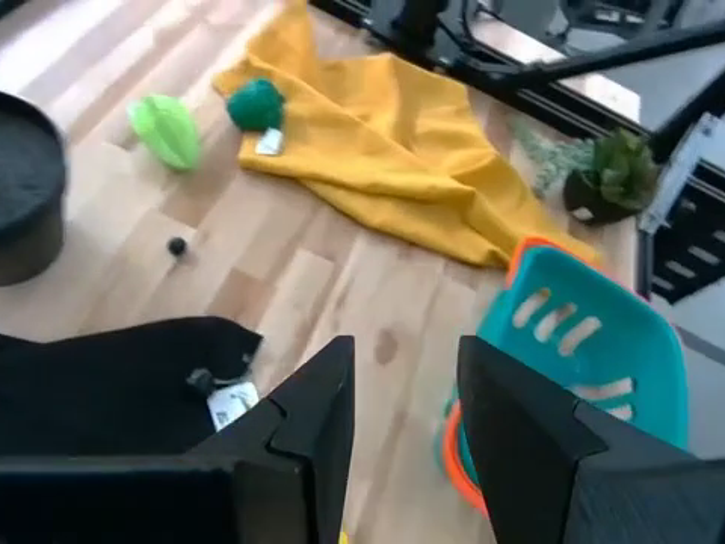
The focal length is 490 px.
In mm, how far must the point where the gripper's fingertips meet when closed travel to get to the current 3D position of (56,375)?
320

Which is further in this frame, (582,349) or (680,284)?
(680,284)

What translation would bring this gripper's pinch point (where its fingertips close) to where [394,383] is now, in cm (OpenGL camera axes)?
(1.6, -7.6, -31.2)

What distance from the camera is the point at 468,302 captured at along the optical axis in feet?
1.587

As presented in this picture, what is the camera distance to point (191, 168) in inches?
17.66

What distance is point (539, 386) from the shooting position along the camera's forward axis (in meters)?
0.079

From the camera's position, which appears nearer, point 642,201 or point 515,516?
point 515,516

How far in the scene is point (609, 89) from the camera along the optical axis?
0.749m

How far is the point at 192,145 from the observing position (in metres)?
0.447

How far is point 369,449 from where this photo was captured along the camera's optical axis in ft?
1.270

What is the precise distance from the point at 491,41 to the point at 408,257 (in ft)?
1.385

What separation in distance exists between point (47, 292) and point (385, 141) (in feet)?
1.121

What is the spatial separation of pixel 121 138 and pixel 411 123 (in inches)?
12.25

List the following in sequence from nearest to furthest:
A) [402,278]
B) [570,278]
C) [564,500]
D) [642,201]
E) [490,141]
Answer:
[564,500] → [570,278] → [402,278] → [642,201] → [490,141]

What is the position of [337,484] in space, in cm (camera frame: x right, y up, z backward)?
(-0.4, -3.5, -8.1)

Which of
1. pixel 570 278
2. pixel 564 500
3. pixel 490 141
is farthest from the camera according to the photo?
pixel 490 141

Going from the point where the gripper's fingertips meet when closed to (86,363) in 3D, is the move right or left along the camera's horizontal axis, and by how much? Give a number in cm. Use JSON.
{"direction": "left", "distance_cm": 20.6}

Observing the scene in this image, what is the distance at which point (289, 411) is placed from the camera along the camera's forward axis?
0.227ft

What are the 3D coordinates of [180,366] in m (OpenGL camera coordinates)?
(-0.136, -0.071, -0.368)

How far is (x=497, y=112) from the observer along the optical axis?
0.647m

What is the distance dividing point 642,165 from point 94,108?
55.4 cm

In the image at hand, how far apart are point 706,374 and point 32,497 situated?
208.5cm

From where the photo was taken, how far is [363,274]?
1.528 feet

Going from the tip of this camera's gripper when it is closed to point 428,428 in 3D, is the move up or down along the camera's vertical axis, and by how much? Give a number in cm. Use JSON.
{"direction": "down", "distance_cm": 11.2}

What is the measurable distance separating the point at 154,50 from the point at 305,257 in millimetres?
290

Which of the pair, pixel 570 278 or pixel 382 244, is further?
pixel 382 244

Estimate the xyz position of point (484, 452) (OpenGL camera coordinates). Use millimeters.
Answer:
(22, -33, -88)
